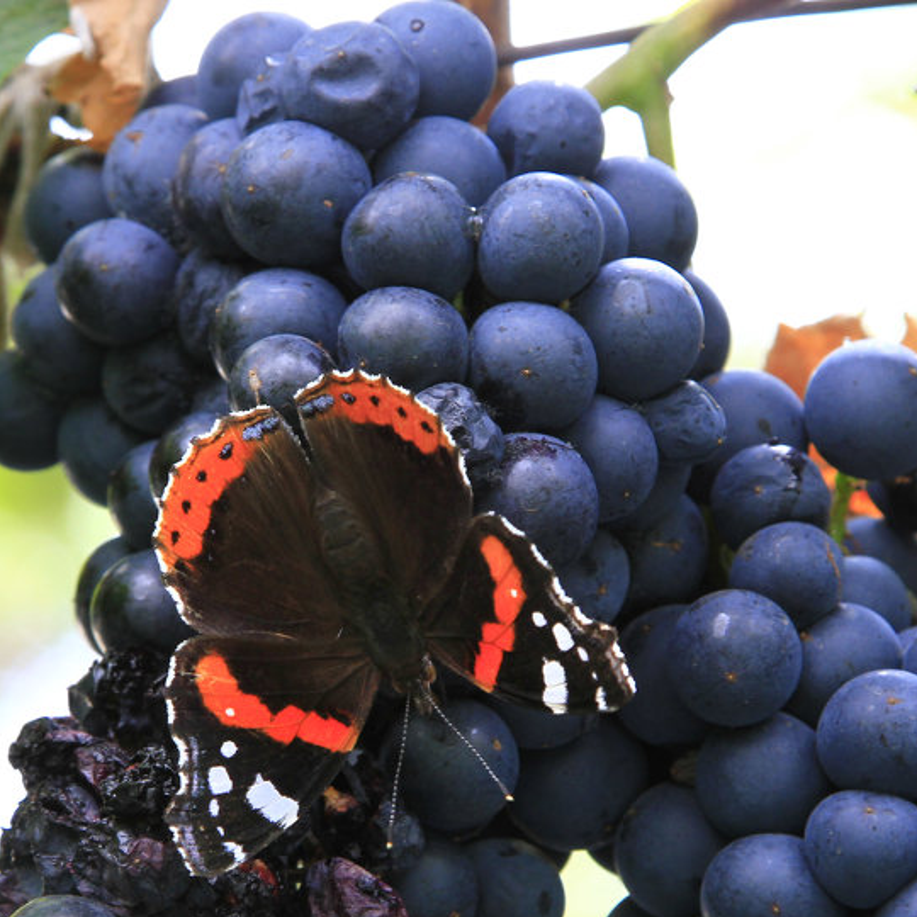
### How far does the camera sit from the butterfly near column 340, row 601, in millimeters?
about 256 mm

